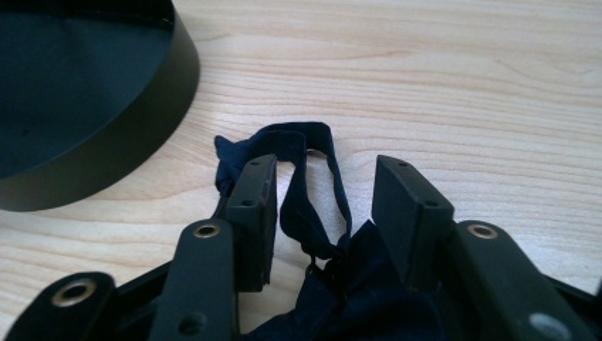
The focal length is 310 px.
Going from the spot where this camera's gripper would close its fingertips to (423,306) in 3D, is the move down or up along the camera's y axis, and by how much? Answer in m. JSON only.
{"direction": "down", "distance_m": 0.031}

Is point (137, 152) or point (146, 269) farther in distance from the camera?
point (137, 152)

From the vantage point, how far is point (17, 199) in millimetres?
139

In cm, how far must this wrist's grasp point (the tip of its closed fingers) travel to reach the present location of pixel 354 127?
4.9

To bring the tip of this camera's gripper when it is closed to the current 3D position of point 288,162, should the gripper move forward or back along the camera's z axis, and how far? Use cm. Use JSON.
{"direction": "forward", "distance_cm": 2.9}

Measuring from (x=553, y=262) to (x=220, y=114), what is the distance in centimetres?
15.8

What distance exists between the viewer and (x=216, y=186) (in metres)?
0.138

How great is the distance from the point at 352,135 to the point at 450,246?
0.283 feet

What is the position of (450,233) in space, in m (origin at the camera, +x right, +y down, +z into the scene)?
(0.035, 0.015, 0.071)

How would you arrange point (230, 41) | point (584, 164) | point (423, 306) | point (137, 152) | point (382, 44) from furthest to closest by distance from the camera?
point (230, 41)
point (382, 44)
point (137, 152)
point (584, 164)
point (423, 306)

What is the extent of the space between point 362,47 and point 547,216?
0.121m

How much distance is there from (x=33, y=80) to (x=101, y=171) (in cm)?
11.9

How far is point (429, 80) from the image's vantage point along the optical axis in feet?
0.516

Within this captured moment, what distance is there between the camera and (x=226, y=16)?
21.1cm

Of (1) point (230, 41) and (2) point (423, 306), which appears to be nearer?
(2) point (423, 306)

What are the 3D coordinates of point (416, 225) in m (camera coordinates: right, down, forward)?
(0.028, 0.013, 0.073)

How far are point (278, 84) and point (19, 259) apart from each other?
14.9 centimetres

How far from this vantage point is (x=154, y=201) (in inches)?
5.70

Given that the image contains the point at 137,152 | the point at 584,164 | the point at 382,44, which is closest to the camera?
the point at 584,164

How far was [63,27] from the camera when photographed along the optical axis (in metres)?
0.228

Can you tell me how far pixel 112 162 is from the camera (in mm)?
143

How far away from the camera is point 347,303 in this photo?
0.087 metres

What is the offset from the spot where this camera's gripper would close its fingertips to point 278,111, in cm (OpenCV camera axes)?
(-2.0, -3.7, 4.9)

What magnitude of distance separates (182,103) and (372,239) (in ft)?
0.404

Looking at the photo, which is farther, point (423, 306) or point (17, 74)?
point (17, 74)

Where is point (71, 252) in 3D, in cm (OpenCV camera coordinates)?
(-10.3, 3.7, 13.8)

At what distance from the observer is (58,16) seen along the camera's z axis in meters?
0.230
